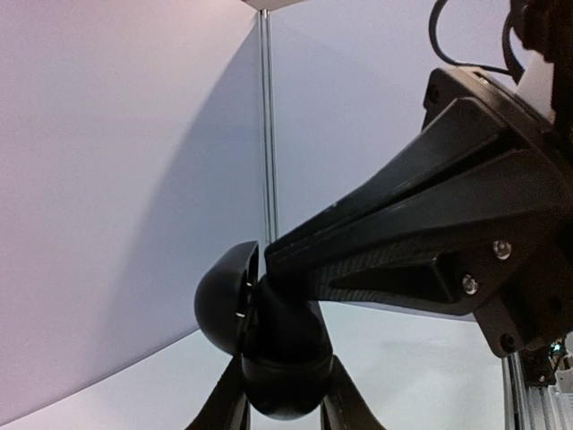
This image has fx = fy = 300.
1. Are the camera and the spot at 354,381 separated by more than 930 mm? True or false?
false
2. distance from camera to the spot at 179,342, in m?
0.652 m
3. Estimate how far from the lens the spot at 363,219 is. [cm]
7.5 cm
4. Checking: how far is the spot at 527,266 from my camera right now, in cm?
7.6 cm
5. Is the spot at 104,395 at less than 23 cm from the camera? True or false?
false
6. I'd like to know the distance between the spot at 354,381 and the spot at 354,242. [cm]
54.8 cm
